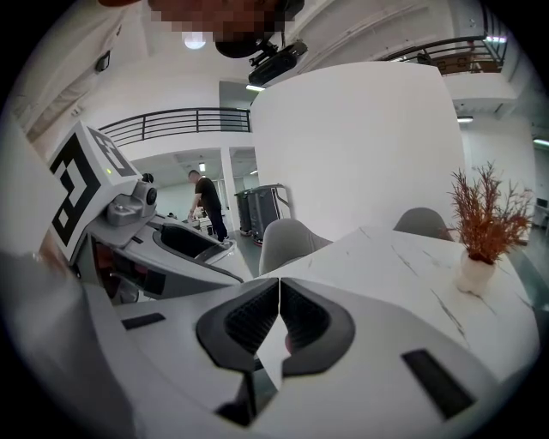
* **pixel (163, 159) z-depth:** 295 centimeters
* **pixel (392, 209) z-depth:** 111 centimeters
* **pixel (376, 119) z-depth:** 99 centimeters
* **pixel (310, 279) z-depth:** 32 centimeters
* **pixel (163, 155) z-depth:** 275 centimeters
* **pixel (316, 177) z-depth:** 203 centimeters
